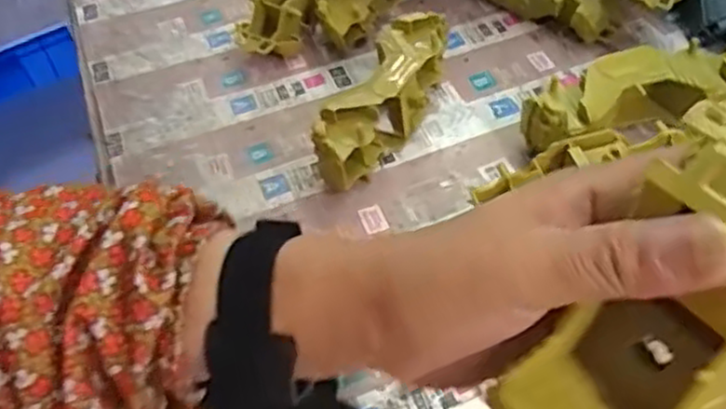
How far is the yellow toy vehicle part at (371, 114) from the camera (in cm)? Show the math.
Endpoints: (445, 20), (321, 177)
Real span ≈ 15.2 cm
Span in pixels = √((445 - 321)² + (177 - 20)²) = 200 px
Focal length ≈ 720 px
Depth = focal length × real span / span in pixels = 720 × 15.2 / 200 = 54.7 cm
